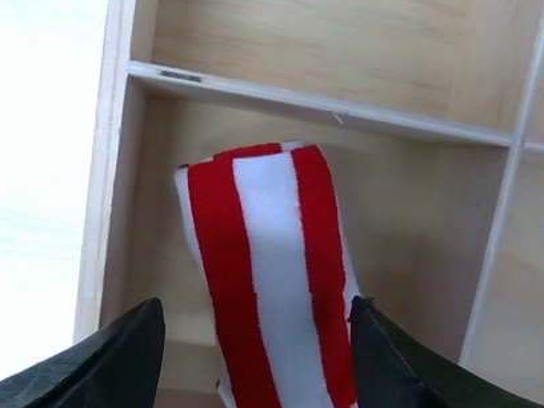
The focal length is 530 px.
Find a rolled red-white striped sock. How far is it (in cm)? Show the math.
Pixel: (270, 290)
Edges: (212, 308), (354, 278)
Span in the image = √((354 − 212)² + (308 − 278)²) = 145 px
Physical span ≈ 4.2 cm
Depth = focal length × physical span / span in the image = 530 × 4.2 / 145 = 15.4 cm
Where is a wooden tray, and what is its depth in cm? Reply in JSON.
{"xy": [103, 223], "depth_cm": 13.5}
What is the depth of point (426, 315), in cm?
18.4
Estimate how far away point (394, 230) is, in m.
0.194
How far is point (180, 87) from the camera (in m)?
0.138
